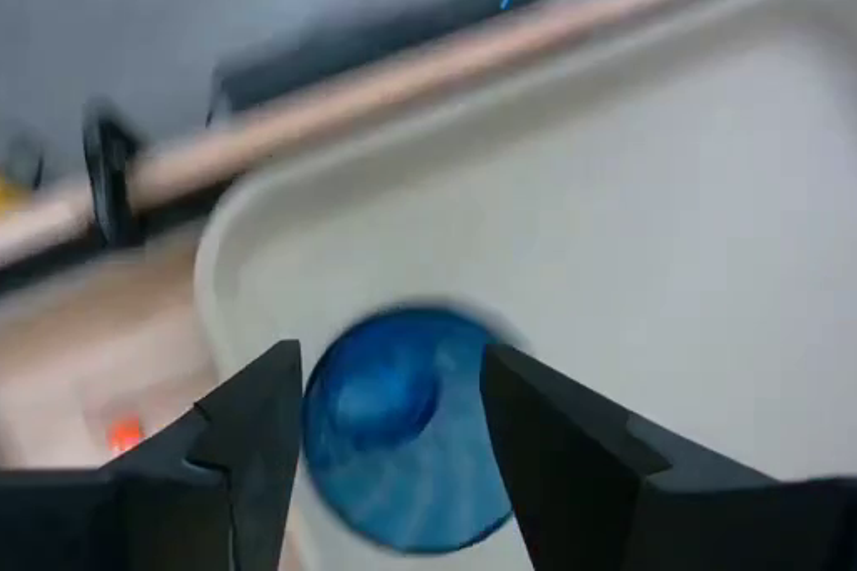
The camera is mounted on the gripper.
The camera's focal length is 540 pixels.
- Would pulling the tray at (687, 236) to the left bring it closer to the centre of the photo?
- Yes.
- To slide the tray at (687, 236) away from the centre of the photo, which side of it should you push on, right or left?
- Left.
